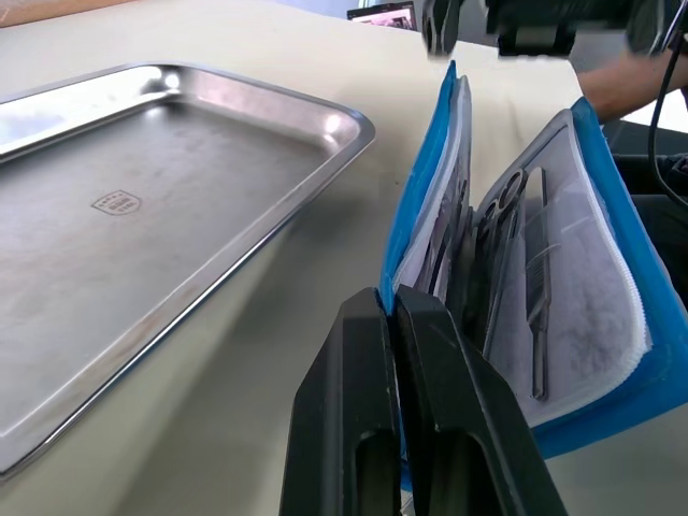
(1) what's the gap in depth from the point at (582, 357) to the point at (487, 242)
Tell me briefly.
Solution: Approximately 8.9 centimetres.
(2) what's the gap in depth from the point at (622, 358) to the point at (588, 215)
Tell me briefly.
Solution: Approximately 3.7 centimetres.
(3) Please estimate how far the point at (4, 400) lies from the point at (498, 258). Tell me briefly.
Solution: It's about 18.4 centimetres.
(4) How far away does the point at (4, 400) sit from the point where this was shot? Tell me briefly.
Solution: Around 13.9 centimetres.
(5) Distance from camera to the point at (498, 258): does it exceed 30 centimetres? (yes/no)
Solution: No.
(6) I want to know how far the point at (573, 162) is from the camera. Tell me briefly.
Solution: About 14.9 centimetres from the camera.
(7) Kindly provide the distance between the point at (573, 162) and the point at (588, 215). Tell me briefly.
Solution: I'd say 3.4 centimetres.
